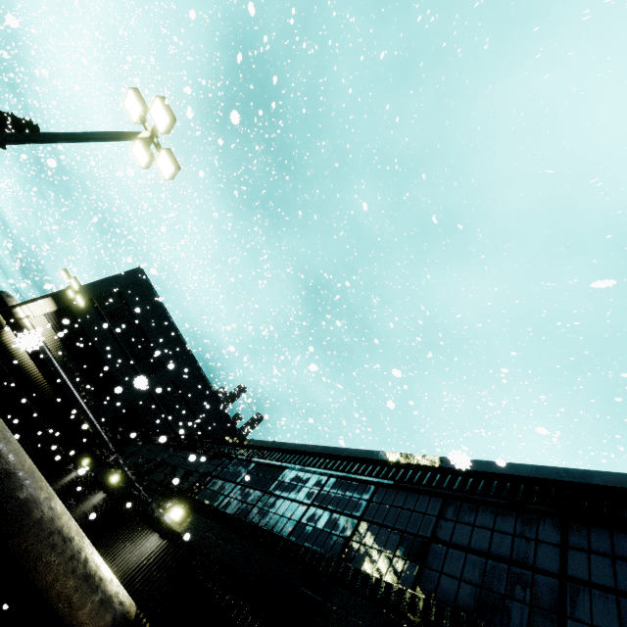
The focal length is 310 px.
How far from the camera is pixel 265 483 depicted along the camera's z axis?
287 inches

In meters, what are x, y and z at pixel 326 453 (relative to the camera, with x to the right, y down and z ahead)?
(0.29, 3.01, 6.77)

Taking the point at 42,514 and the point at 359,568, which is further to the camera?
the point at 42,514

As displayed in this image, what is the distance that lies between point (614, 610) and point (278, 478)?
18.7ft

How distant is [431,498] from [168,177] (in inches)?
411

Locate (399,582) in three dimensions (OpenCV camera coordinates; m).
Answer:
(1.08, 3.39, 3.96)

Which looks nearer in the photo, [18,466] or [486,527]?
[486,527]

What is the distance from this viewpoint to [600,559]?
324cm

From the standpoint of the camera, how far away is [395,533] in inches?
181

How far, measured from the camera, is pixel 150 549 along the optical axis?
679cm

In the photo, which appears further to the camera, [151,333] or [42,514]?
[151,333]

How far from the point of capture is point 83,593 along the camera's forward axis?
477cm

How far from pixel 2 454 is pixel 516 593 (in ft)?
22.6

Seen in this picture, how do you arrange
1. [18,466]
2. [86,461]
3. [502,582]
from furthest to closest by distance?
[86,461] > [18,466] > [502,582]

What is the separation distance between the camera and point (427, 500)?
485 cm

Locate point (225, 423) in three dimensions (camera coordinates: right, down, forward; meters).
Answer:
(-7.53, 9.46, 26.91)

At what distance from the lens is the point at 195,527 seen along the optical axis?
674 centimetres

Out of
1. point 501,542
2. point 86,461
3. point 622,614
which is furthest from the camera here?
point 86,461

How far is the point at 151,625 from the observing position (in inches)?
195

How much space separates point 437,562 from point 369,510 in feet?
4.53

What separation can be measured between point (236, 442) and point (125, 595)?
14.1 ft

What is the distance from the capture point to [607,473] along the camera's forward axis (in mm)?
3680

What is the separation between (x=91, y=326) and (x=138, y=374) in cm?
462
